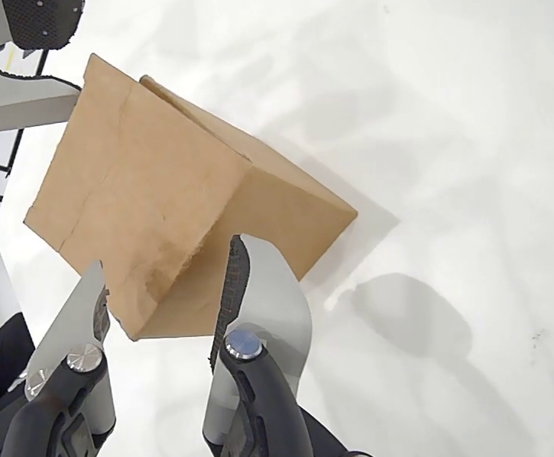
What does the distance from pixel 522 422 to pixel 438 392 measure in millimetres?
26

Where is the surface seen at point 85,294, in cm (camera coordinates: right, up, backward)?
(-5.6, -1.9, -9.7)

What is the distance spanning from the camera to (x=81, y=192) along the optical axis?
0.14 m

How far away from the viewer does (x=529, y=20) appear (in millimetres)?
155

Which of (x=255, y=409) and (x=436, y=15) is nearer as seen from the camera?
(x=255, y=409)

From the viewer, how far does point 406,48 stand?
0.18 metres

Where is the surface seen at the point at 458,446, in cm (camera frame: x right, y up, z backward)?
(6.5, -7.8, -14.2)

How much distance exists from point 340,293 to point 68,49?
16.61 inches

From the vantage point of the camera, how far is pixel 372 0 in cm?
19.2

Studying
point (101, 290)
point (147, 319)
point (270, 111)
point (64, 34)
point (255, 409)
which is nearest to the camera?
point (255, 409)

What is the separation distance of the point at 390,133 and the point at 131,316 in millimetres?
135

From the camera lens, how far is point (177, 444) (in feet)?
0.69

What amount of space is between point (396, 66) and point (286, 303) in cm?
13.0

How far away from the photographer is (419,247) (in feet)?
0.53

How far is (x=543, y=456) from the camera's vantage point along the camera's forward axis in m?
0.13

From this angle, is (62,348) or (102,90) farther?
(102,90)

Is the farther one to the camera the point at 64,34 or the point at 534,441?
the point at 64,34

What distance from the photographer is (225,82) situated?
23.8cm

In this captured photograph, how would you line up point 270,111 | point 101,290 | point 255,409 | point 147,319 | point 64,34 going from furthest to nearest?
point 270,111 > point 64,34 > point 147,319 > point 101,290 > point 255,409

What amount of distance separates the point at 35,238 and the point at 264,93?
309 millimetres

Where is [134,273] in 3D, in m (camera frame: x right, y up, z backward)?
(-0.054, -0.017, -0.130)

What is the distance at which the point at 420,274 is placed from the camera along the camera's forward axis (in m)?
0.16

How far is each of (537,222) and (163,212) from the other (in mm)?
128
